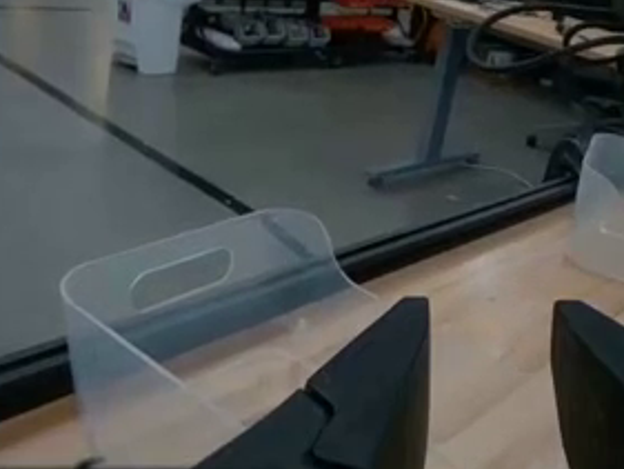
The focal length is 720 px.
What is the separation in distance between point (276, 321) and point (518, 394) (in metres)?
0.140

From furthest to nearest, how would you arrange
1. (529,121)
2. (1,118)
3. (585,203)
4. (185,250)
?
(529,121)
(1,118)
(585,203)
(185,250)

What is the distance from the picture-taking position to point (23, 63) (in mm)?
3509

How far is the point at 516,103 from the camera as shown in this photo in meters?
4.090

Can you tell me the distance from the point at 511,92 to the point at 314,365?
4.329 meters

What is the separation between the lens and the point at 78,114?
3045mm

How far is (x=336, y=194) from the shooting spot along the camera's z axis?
2639mm

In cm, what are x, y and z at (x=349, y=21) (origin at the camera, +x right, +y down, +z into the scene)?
(24.4, -133.0, 447.4)

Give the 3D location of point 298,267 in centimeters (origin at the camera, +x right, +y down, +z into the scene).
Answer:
(-0.5, 1.7, 37.3)

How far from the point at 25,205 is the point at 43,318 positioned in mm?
615

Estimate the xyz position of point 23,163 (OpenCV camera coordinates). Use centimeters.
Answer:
(-93.5, -23.7, 255.2)

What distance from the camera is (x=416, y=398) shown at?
0.086 meters

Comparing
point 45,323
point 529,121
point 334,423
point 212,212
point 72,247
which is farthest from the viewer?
point 529,121

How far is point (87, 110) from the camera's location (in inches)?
121.14

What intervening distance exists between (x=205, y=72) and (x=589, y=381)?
3876mm

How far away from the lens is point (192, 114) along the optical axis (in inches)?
126.29

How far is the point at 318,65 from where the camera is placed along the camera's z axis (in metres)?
4.339

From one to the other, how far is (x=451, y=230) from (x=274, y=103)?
3.043 meters

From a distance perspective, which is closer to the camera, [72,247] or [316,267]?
[316,267]

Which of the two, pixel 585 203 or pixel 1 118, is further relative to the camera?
pixel 1 118

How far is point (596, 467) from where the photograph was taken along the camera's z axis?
80 millimetres

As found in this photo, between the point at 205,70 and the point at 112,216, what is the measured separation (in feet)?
5.810

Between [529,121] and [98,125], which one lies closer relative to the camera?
[98,125]
